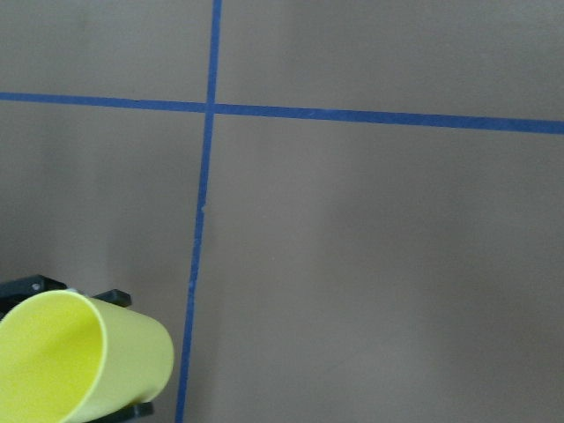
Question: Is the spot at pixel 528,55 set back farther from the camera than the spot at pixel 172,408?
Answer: no

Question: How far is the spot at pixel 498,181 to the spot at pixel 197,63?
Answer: Roughly 304 mm in a straight line.

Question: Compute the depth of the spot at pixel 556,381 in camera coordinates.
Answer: The spot at pixel 556,381 sits about 318 mm away.

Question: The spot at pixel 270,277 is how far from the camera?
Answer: That's 399 mm.

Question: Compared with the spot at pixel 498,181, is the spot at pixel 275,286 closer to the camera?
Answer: no

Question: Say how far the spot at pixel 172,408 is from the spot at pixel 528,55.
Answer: Around 478 mm, point to point.

